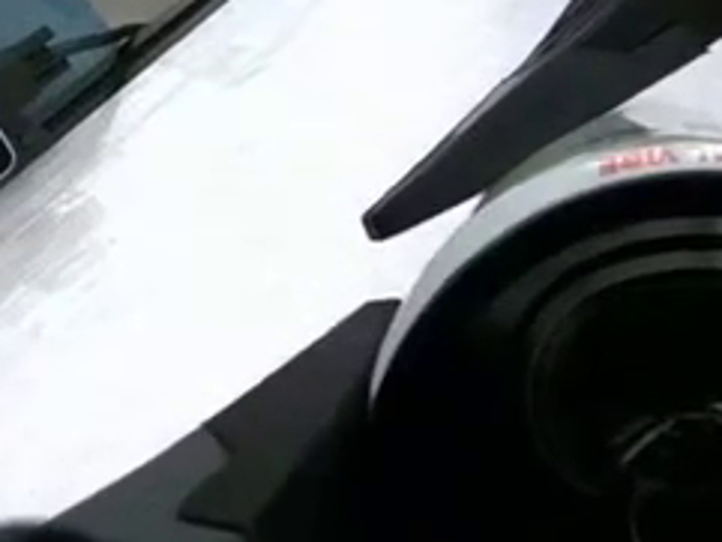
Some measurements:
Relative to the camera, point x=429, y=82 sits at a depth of 45 cm.
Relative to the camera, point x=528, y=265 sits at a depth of 8 cm.
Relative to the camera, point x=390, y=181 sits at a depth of 42 cm.
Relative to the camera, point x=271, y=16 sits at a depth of 47 cm.
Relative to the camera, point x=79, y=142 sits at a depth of 43 cm.
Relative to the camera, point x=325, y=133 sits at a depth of 43 cm.
